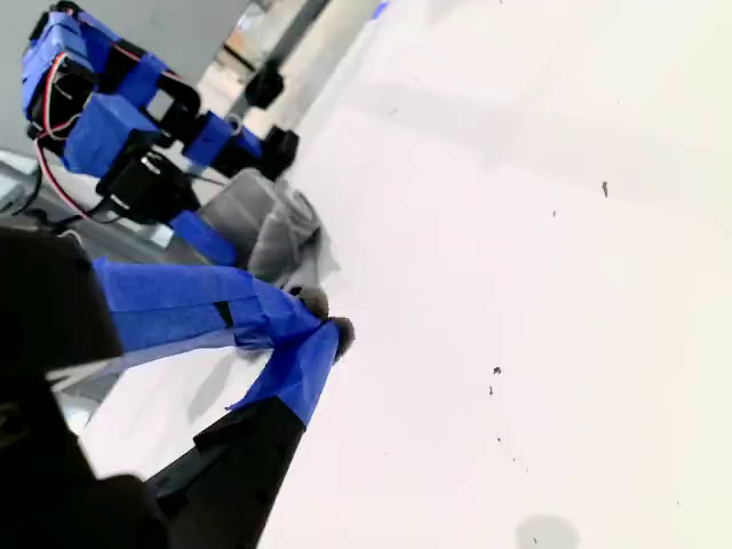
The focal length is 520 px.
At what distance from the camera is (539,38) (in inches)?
10.68

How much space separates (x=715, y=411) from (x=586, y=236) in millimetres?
74

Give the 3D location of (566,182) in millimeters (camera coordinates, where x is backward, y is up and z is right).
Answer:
(-208, 37, 79)

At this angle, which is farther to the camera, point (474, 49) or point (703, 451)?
point (474, 49)

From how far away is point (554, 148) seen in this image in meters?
0.22

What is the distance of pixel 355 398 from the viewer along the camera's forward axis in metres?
0.26

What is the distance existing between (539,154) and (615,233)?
0.06 meters

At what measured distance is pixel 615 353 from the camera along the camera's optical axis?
0.541 ft

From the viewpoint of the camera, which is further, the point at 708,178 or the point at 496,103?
the point at 496,103

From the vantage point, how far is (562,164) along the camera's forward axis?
21.3 centimetres

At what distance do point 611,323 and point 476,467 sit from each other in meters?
0.07

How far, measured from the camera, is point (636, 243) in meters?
0.17

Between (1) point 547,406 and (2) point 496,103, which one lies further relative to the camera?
(2) point 496,103

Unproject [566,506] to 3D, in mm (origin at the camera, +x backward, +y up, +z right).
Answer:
(-156, -70, 59)

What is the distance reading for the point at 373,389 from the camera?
0.818ft

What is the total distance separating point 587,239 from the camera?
0.19 m

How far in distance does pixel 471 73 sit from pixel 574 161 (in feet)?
0.41

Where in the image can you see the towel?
(275, 229)
